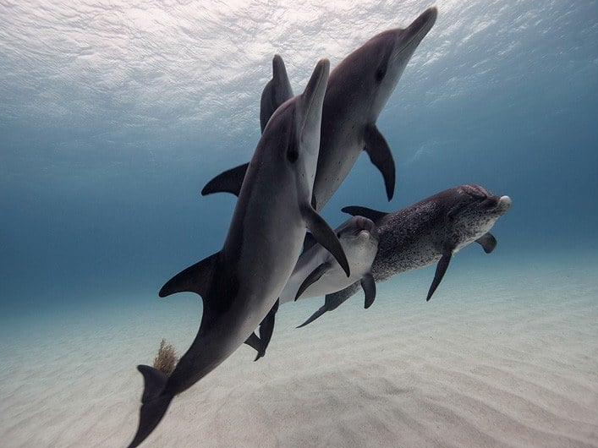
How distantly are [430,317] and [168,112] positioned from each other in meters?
21.1

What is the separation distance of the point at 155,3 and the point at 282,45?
5744 millimetres

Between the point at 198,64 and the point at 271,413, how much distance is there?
17253 millimetres

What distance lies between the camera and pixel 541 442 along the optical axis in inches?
104

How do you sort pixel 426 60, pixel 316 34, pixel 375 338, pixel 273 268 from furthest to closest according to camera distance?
1. pixel 426 60
2. pixel 316 34
3. pixel 375 338
4. pixel 273 268

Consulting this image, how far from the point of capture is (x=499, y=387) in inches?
139

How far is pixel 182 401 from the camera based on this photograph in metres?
4.46

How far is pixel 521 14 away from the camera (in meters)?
16.3

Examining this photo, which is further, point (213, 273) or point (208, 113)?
point (208, 113)

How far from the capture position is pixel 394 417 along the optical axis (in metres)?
3.20

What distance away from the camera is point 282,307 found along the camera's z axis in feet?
53.5

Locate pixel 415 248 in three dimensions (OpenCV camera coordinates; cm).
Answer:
(125, 27, 318)

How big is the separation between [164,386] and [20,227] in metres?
96.8

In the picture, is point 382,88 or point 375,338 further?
point 375,338

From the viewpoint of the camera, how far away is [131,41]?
1388cm

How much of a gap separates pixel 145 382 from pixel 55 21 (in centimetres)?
1652

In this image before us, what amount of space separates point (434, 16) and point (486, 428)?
366cm

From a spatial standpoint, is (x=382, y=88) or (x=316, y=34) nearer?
(x=382, y=88)

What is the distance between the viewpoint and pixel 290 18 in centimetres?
1326

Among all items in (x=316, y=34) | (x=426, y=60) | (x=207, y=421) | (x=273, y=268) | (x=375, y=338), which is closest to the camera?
(x=273, y=268)

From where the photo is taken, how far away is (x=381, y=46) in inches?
89.1

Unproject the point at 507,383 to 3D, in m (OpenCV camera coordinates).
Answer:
(2.55, 1.94, 3.61)

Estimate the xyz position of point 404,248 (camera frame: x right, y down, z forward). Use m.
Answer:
(1.15, 0.26, 3.24)
